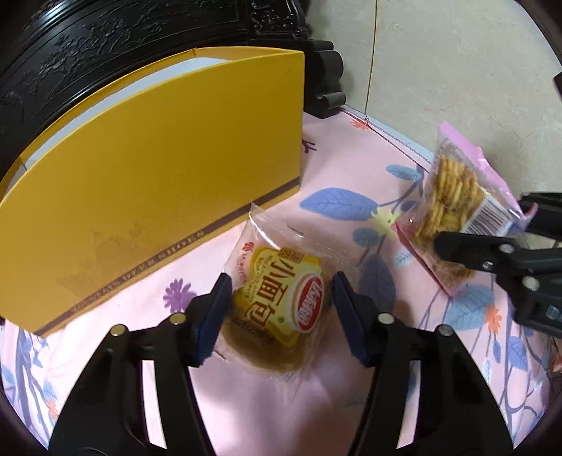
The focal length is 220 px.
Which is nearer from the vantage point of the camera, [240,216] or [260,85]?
[260,85]

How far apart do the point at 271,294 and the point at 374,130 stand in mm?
269

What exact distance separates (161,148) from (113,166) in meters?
0.026

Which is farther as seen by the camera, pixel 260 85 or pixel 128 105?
pixel 260 85

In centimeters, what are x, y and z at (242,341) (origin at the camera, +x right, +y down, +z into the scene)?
(-1.8, 5.8, 9.3)

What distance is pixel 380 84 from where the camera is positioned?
0.812 feet

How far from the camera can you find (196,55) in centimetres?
21.1

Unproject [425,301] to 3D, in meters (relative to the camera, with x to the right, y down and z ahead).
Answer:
(0.103, 0.056, 0.121)

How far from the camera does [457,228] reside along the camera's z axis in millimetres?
92

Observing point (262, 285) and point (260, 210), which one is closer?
point (262, 285)

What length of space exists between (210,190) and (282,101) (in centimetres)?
7.0

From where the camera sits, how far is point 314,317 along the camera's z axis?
0.322 feet

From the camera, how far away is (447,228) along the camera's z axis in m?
0.098

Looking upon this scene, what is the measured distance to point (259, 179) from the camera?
5.83 inches

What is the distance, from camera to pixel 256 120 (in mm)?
113

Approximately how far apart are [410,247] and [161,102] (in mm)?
189

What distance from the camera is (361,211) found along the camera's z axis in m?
0.173

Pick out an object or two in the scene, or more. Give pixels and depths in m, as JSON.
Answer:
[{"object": "small bread packet", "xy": [278, 302], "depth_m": 0.095}, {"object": "cracker bag", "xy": [453, 196], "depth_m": 0.088}, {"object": "smooth yellow cardboard box", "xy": [158, 182], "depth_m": 0.101}, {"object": "pink floral cloth", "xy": [351, 168], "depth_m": 0.209}]
